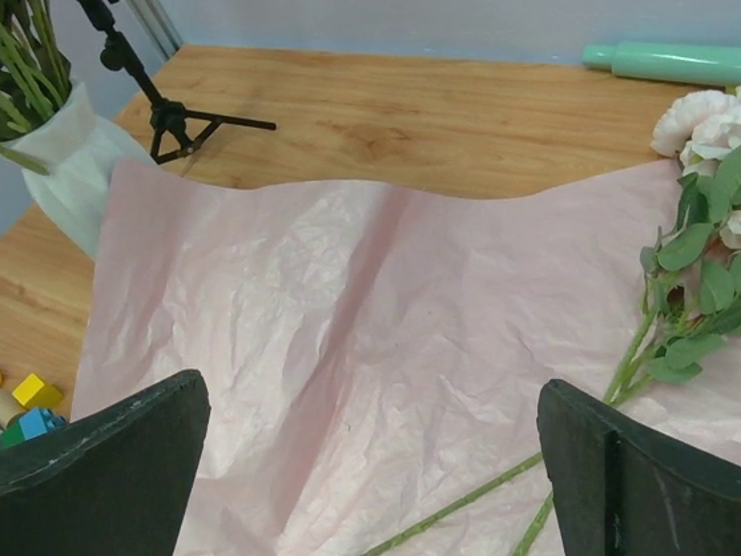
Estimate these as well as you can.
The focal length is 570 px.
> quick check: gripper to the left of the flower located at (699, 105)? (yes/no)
yes
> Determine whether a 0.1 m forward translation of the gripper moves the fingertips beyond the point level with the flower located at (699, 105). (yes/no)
no
